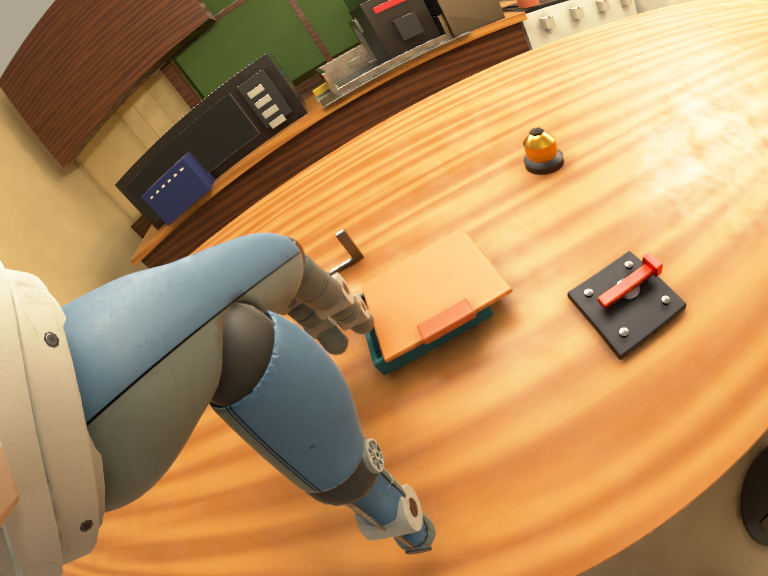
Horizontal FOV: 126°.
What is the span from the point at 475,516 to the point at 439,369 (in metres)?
0.134

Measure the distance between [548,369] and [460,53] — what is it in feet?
4.974

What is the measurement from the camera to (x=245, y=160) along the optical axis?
4.413 ft

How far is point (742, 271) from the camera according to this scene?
197mm

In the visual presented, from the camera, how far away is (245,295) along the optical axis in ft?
0.397

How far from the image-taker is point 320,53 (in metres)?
1.809

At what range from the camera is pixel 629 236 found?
0.942ft

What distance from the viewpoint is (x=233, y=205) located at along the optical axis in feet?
4.866

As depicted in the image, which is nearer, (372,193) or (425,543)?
(425,543)

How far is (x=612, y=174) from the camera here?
34.6 cm

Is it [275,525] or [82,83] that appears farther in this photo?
[82,83]

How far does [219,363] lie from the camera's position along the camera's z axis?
0.318 feet

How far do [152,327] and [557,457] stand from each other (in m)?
0.252

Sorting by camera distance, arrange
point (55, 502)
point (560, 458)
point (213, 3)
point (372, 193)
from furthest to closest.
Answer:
1. point (213, 3)
2. point (372, 193)
3. point (560, 458)
4. point (55, 502)

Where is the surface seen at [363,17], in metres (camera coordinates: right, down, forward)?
(-0.088, -1.159, 1.187)

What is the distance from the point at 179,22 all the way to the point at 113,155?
1206 mm

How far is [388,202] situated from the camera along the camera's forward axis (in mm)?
532

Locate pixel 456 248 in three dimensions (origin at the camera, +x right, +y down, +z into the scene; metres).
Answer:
(0.075, -0.041, 0.355)

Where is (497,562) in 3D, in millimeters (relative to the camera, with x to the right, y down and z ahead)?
(77, 187, 178)

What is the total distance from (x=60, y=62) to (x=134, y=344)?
99.28 inches

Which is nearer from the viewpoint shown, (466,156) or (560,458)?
(560,458)

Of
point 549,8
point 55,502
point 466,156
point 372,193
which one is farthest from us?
point 549,8

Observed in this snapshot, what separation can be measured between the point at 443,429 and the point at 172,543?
0.371 meters
